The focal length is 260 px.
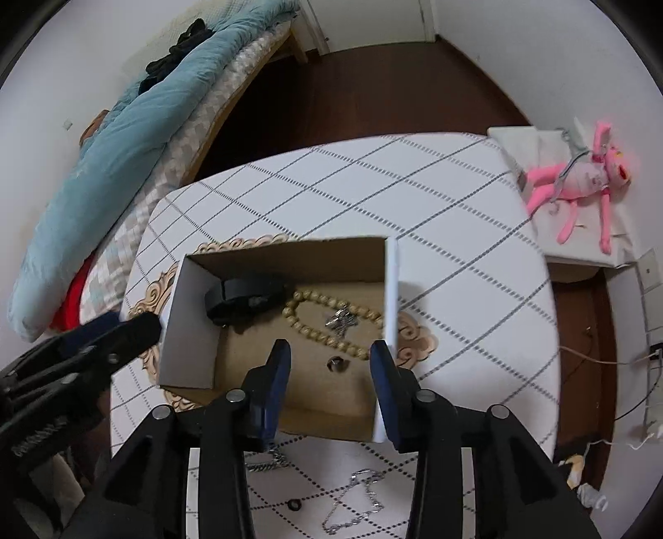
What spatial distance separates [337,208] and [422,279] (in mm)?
112

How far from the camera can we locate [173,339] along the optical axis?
0.599ft

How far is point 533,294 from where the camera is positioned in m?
0.168

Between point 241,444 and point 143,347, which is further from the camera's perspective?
point 143,347

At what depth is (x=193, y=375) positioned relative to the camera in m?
0.198

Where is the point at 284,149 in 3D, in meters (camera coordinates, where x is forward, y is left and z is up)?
(1.002, 0.199, 0.581)

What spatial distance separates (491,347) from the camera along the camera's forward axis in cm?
16.8

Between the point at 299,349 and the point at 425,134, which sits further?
the point at 425,134

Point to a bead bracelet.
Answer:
[323, 338]

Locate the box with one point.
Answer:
(182,314)

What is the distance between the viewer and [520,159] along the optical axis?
0.461 metres

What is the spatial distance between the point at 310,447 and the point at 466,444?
157 mm

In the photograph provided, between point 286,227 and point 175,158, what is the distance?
429mm

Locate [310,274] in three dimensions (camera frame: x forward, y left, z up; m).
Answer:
(0.210, 0.015, 0.006)

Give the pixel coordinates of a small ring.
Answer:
[294,504]

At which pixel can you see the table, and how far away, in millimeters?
[456,265], 200 millimeters

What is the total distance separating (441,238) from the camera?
212 millimetres

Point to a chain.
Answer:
(356, 501)

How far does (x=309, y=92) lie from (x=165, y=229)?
1300 millimetres

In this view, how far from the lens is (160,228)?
35.0 centimetres

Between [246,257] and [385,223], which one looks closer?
[246,257]

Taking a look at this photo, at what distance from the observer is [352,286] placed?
8.53 inches
